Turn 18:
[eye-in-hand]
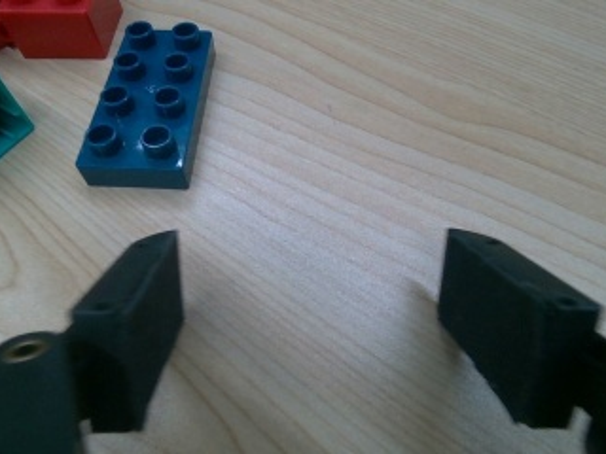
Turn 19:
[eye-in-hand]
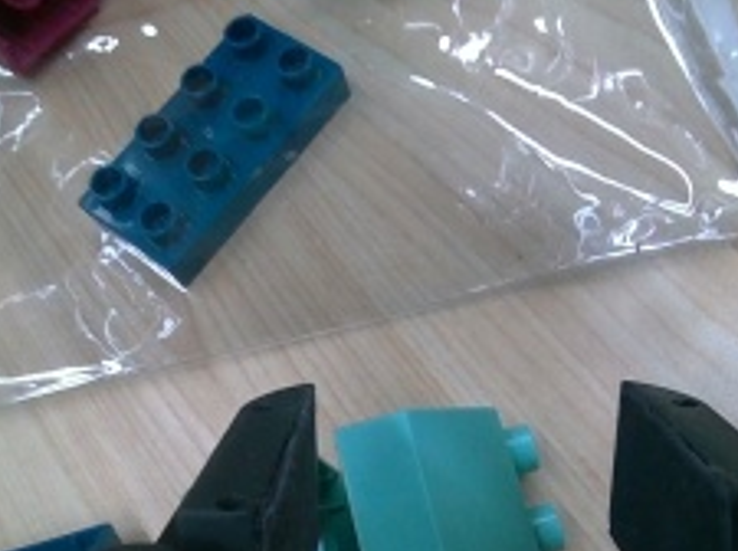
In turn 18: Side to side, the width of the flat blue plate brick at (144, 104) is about 3 cm.
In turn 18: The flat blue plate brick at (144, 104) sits 13 cm from the camera.
